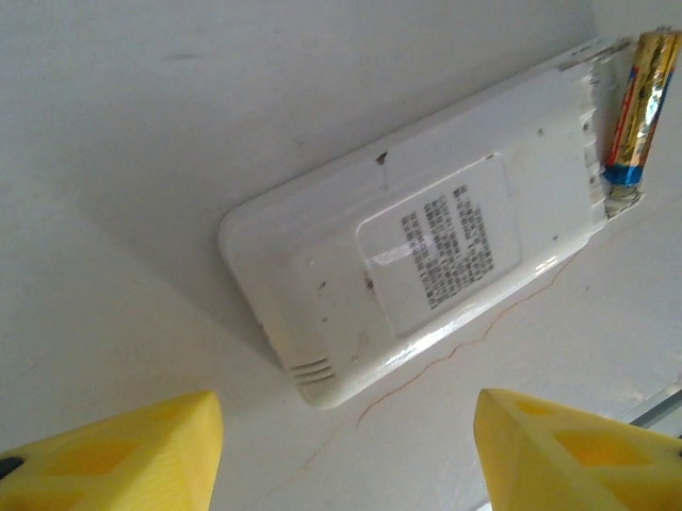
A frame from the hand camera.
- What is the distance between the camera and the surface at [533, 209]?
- 0.109 m.
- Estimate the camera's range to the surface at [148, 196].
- 0.088 m.
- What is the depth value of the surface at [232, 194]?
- 0.095 m.
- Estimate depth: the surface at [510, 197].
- 0.105 m.
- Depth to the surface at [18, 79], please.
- 0.075 m.
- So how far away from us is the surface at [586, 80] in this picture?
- 0.112 m.
